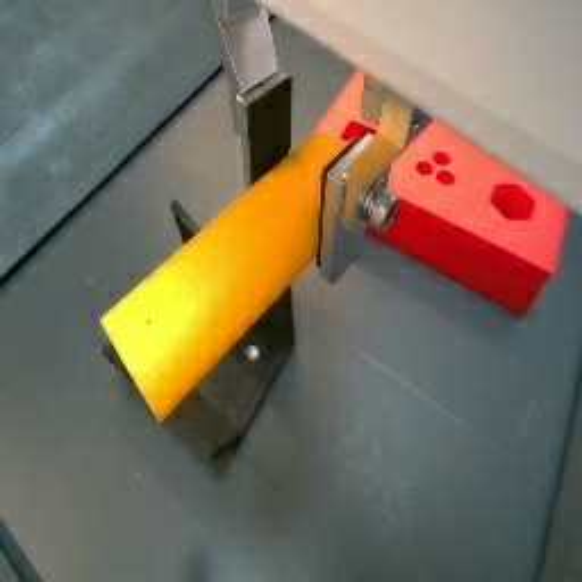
Looking at this photo, what's the depth of point 105,521?
Answer:
About 10.5 inches.
closer one? point 524,444 / point 164,173
Answer:
Going with point 524,444.
From the camera's point of view, is the fixture seen at 237,387 more than 7 inches away? True or false?
Answer:
True.
Point 467,296: how much farther than point 494,474?
Answer:
Around 2.6 inches, I think.
what depth is point 524,412 at
Answer:
Depth: 10.9 inches.
